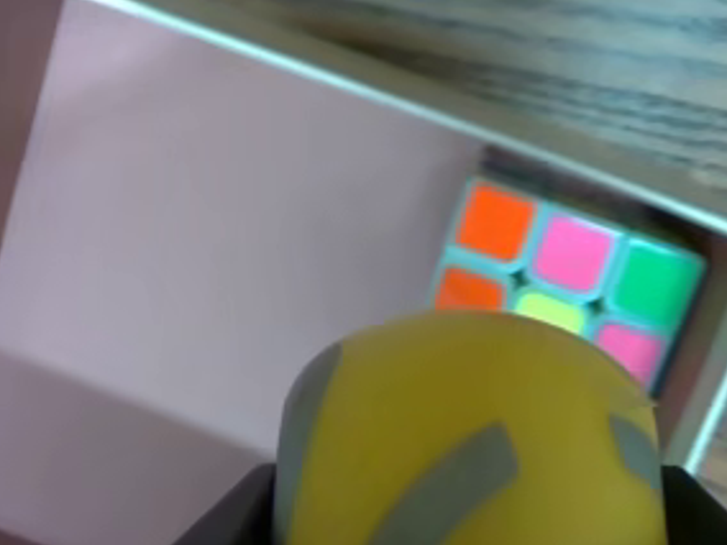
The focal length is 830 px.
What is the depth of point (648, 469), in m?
0.086
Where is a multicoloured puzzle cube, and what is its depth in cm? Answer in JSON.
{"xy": [554, 264], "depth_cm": 18.8}
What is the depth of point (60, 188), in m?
0.255
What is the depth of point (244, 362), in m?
0.260
